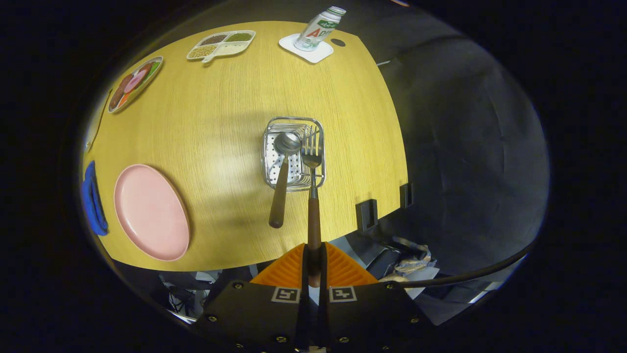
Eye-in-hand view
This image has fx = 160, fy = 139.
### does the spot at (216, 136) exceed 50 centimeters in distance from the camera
no

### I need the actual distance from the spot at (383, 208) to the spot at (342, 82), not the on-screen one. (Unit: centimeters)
They're about 41.6 centimeters apart.

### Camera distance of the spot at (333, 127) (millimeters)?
The depth is 334 millimeters.

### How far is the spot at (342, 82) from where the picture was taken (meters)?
Looks like 0.345 meters.

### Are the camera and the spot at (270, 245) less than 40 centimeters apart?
yes

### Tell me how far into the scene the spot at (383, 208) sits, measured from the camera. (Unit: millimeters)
The camera is 409 millimeters from the spot at (383, 208).

